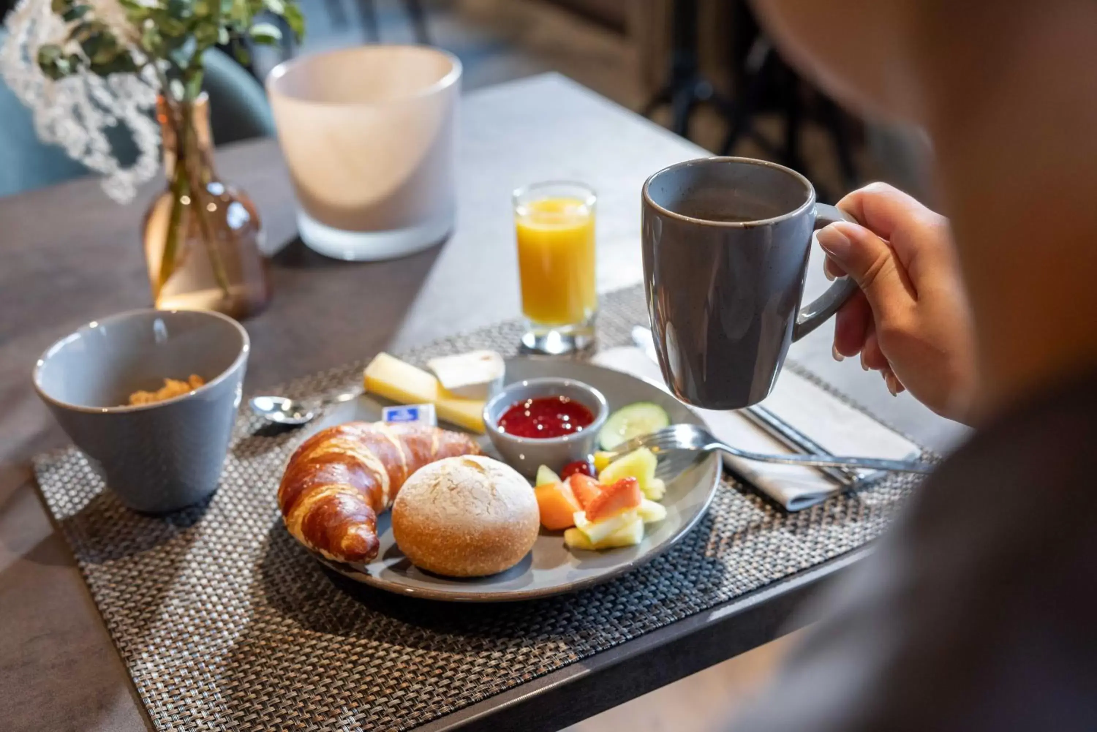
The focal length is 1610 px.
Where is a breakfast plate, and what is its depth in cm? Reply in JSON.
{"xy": [549, 546], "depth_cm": 85.6}
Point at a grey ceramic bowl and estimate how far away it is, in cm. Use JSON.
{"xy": [157, 430], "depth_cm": 88.0}
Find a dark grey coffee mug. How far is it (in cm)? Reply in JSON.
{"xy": [731, 274], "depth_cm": 76.6}
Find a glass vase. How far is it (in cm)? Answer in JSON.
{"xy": [201, 226], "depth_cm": 109.4}
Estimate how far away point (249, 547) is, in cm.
88.4
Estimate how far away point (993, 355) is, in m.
0.505
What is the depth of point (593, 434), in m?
0.913
